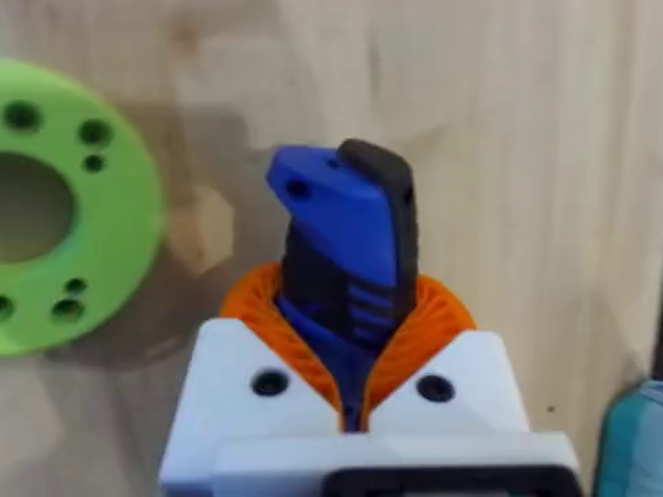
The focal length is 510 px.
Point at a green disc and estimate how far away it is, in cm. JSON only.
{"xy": [28, 218], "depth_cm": 18.0}
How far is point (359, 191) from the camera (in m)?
0.16
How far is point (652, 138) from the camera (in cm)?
43.9
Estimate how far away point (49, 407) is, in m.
0.21
